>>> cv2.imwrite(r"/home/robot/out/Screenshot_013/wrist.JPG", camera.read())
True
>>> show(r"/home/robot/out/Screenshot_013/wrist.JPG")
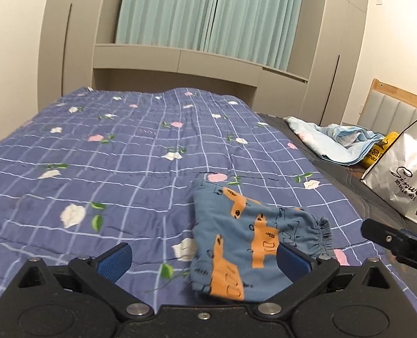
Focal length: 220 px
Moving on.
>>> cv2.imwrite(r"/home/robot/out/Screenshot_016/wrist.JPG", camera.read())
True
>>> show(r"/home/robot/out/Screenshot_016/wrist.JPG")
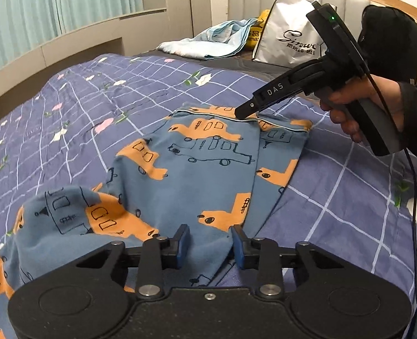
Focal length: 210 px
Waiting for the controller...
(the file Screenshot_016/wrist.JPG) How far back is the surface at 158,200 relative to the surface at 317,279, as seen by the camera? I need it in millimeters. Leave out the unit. 137
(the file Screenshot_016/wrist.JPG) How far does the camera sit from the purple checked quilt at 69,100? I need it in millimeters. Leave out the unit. 512
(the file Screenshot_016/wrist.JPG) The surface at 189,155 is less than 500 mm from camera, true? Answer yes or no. Yes.
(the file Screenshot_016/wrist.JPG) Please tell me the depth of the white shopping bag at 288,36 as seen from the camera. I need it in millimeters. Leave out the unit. 600
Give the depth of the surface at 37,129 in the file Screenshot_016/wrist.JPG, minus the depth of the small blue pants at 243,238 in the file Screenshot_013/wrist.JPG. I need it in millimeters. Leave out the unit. 150
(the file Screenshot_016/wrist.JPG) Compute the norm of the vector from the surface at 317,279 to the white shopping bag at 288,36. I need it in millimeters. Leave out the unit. 794
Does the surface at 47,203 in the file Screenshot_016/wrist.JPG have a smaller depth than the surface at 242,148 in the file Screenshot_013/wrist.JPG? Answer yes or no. Yes.
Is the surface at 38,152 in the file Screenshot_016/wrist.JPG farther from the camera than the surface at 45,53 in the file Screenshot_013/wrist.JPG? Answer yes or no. No.
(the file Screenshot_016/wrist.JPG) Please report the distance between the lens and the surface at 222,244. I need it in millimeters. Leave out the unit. 151
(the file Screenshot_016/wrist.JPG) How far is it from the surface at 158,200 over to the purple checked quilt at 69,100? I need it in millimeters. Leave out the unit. 555
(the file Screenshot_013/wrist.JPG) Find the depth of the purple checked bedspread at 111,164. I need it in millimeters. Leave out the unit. 462
